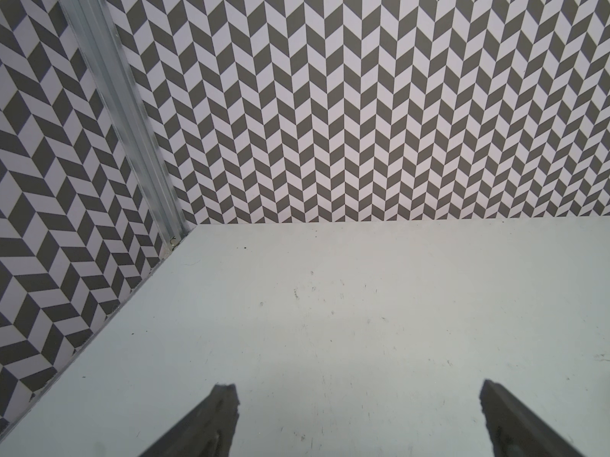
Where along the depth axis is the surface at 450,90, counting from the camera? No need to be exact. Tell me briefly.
The estimated depth of the surface at 450,90 from the camera is 38 centimeters.
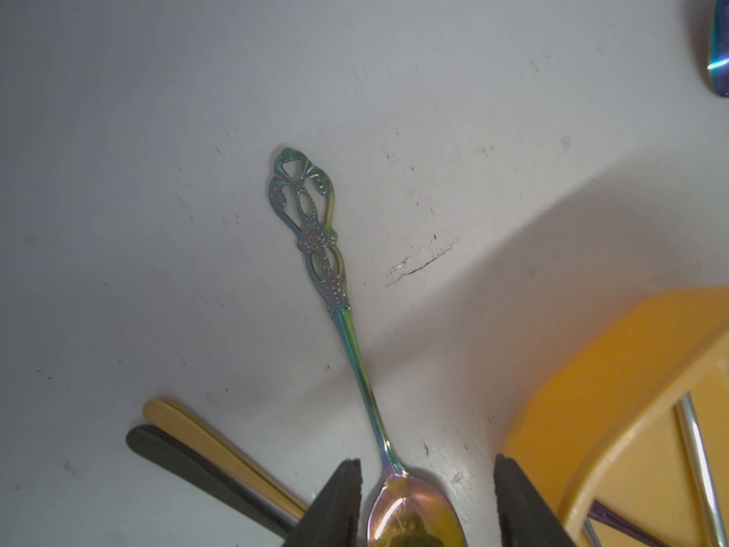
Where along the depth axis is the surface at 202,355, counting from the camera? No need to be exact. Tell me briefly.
The estimated depth of the surface at 202,355 from the camera is 14 centimeters.
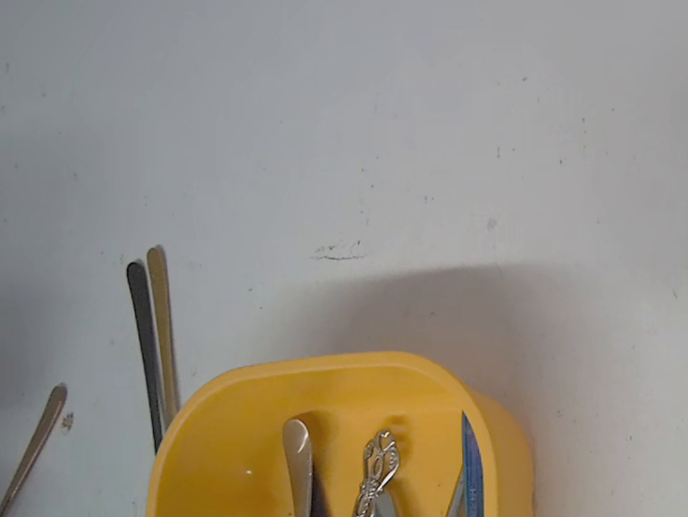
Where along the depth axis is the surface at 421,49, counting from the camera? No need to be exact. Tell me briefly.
The estimated depth of the surface at 421,49 from the camera is 37 centimeters.
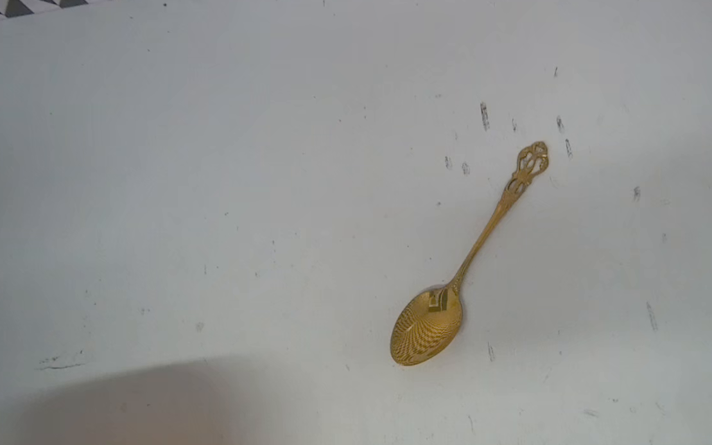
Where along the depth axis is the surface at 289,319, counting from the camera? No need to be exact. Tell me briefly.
The estimated depth of the surface at 289,319 from the camera is 29 centimeters.
